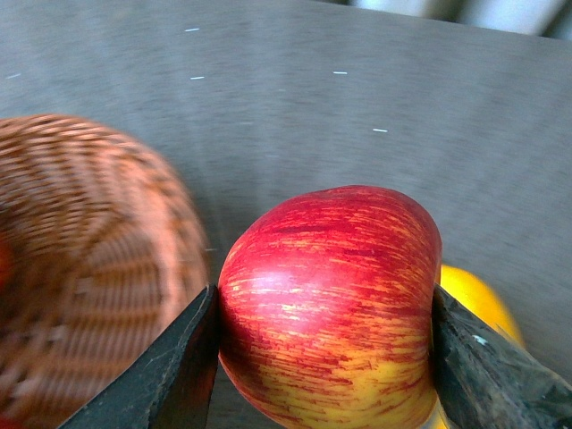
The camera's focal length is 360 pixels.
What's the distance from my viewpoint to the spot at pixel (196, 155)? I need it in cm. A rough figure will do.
30
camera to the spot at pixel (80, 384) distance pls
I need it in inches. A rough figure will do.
8
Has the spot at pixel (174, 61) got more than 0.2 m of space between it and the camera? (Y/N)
Y
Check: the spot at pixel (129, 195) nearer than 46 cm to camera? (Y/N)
Y
